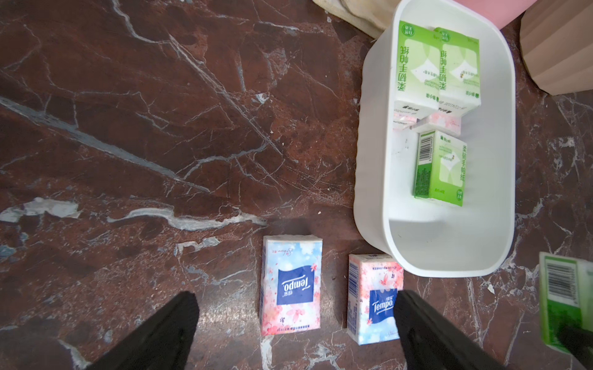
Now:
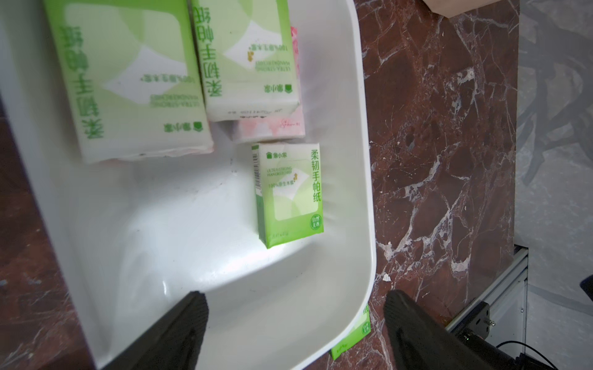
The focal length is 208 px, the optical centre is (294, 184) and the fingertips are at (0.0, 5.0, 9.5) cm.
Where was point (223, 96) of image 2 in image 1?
[446, 90]
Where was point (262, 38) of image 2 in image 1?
[468, 69]
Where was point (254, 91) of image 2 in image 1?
[461, 92]
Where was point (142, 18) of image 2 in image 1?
[429, 48]
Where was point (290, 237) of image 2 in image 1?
[444, 196]
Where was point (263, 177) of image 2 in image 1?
[435, 150]
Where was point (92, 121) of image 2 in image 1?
[402, 83]
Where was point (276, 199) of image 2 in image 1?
[441, 165]
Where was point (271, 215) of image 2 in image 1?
[436, 175]
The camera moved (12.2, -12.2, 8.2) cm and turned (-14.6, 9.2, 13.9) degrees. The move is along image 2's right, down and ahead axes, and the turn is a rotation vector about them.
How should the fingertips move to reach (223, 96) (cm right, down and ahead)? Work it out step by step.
Same point in image 1: (446, 90)
Lens distortion: small
With the camera's turn undone = (446, 90) rotated by (14.6, -9.2, -13.9) degrees = (387, -5)
Disparity in x = 387 - 223 = 164 px
Pixels from centre = 387 - 294 = 93 px
Depth = (focal length · move right - pixels from centre · move ahead) / disparity = (208 · 12.2 - 93 · 8.2) / 164 = (2537.6 - 762.6) / 164 = 1775 / 164 = 10.8 cm
Right of the camera ≈ -3.8 cm
Down from the camera ≈ -4.4 cm
Offset = (right, down, depth) - fingertips = (-3.8, -4.4, 10.8) - (0.0, 5.0, 9.5) = (-3.8, -9.4, 1.3) cm
Between the fingers? no
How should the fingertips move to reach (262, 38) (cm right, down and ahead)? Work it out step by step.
Same point in image 1: (468, 69)
Lens distortion: small
With the camera's turn undone = (468, 69) rotated by (14.6, -9.2, -13.9) degrees = (407, -36)
Disparity in x = 407 - 262 = 145 px
Pixels from centre = 407 - 294 = 113 px
Depth = (focal length · move right - pixels from centre · move ahead) / disparity = (208 · 12.2 - 113 · 8.2) / 145 = (2537.6 - 926.6) / 145 = 1611 / 145 = 11.1 cm
Right of the camera ≈ -1.8 cm
Down from the camera ≈ -7.3 cm
Offset = (right, down, depth) - fingertips = (-1.8, -7.3, 11.1) - (0.0, 5.0, 9.5) = (-1.8, -12.3, 1.6) cm
Between the fingers? no
